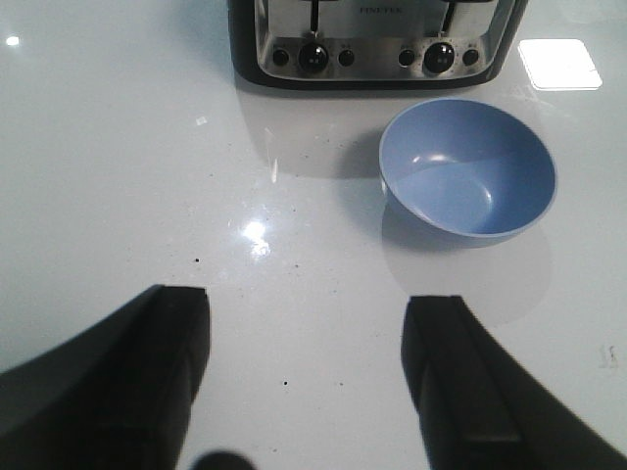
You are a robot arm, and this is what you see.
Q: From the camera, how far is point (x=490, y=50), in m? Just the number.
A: 0.444
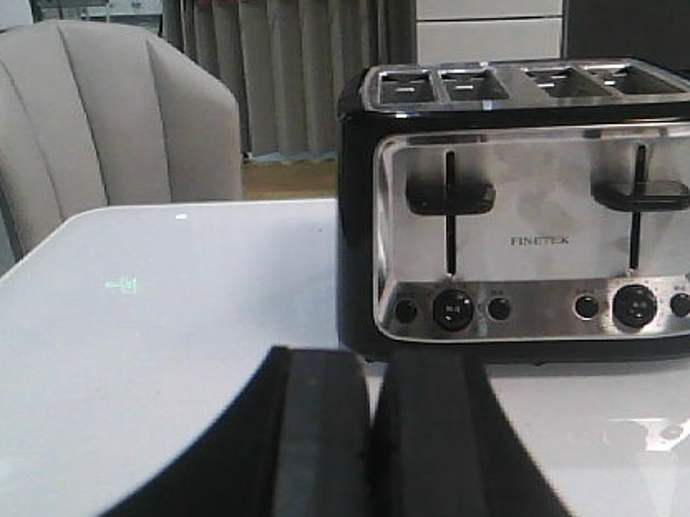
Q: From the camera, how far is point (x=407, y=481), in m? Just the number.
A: 0.086
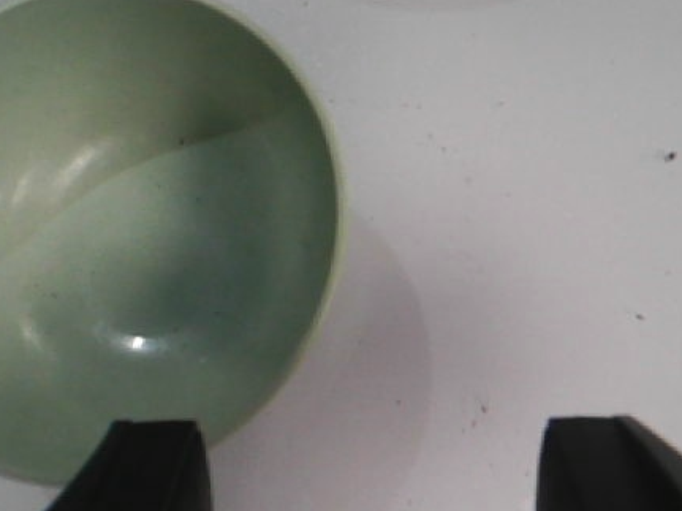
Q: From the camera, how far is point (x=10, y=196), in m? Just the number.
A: 0.277
